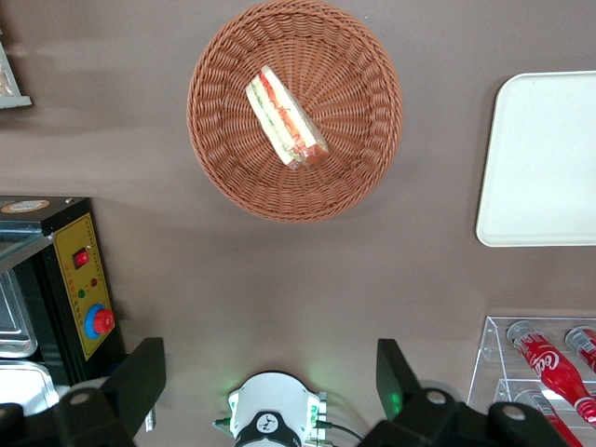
> Checking: how far is point (206, 154) from my camera right now?
Roughly 51.9 cm from the viewpoint.
> Checking: how far is point (448, 20) from my camera right now?
Roughly 48.6 cm from the viewpoint.
> Checking: how far is point (57, 39) from my camera right now?
Roughly 51.6 cm from the viewpoint.
> Checking: how far is point (199, 302) from my camera right now?
Roughly 67.5 cm from the viewpoint.
> Checking: how far is point (483, 187) from my camera right now?
Roughly 56.5 cm from the viewpoint.
> Checking: how far is point (61, 89) from my camera right now?
Roughly 54.2 cm from the viewpoint.
> How far away does point (398, 368) sit from the point where this was shot?
Estimated at 12.1 cm.
